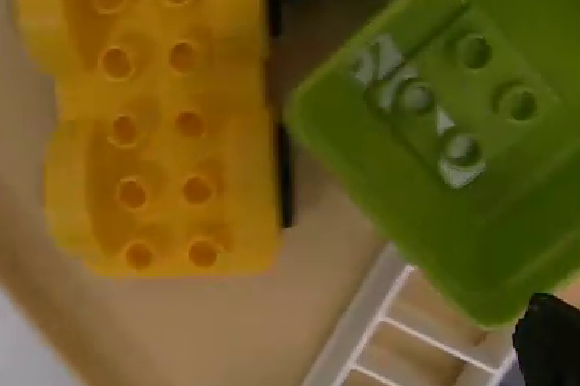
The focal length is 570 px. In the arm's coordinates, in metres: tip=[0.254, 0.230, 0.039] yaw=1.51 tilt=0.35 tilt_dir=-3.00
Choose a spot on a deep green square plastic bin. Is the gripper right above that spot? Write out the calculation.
Deep green square plastic bin: at (576, 159)
Going straight down, the gripper lands at: (256, 238)
Offset right in the picture ≈ 0.072 m
Offset up in the picture ≈ 0.021 m
Picture right, in the arm's axes = (cos(yaw), sin(yaw)) = (cos(1.51), sin(1.51)) = (0.061, 0.998)
Picture up, in the arm's axes = (-sin(yaw), cos(yaw)) = (-0.998, 0.061)
Move = offset right · picture right + offset up · picture up = 0.072 · (0.061, 0.998) + 0.021 · (-0.998, 0.061) = (-0.017, 0.073) m
Goal = tip + move = (0.254, 0.230) + (-0.017, 0.073) = (0.237, 0.303) m
Length of the move = √((-0.017)² + 0.073²) = 0.075 m
Lined up (within 0.02 m)? 0.075 ≥ 0.02, so no
